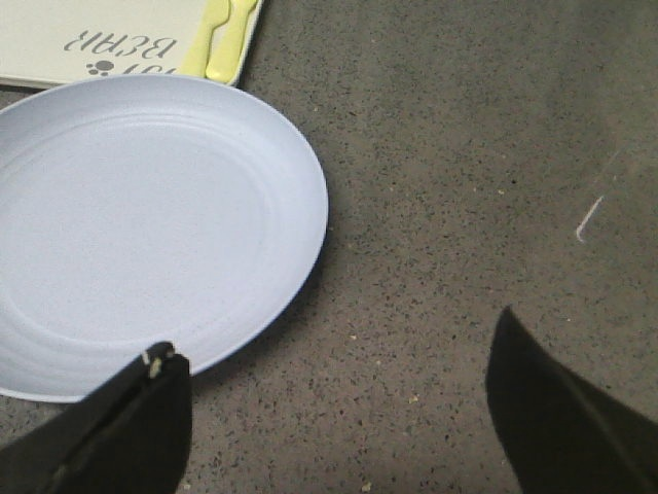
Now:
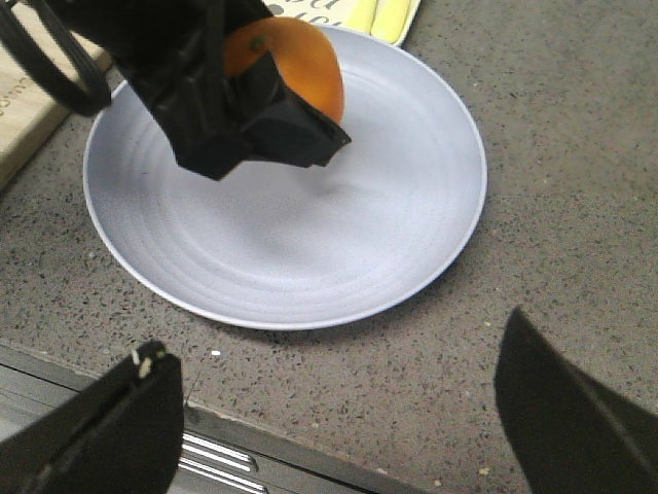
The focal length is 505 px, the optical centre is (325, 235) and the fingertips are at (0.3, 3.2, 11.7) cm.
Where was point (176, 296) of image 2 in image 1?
[12, 387]
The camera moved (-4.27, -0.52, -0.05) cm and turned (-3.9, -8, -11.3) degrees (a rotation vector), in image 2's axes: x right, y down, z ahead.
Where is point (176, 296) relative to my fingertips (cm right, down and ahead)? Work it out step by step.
Same point in image 1: (12, 387)
Lens distortion: small
Corrected for the turn = (12, 387) rotated by (3.9, 8, 11.3) degrees = (88, 289)
Parallax in x = 88 - 176 = -88 px
Pixels from centre = 88 - 325 = -237 px
Depth = (focal length · move right - pixels from centre · move ahead) / parallax = (505 · (-4.27) - (-237) · (-0.05)) / (-88) = (-2156.35 - 11.85) / (-88) = -2168.2 / (-88) = 24.6 cm
Right of the camera = (x - centre x) · depth / focal length = (176 - 325) · 24.6 / 505 = -7.3 cm
Down from the camera = (y - centre y) · depth / focal length = (296 - 235) · 24.6 / 505 = 3.0 cm
From the fingertips = (right, down, depth) - fingertips = (-7.3, 3.0, 24.6) - (0.3, 3.2, 11.7) = (-7.6, -0.2, 12.9) cm
Would closing now pinch that exact spot? no
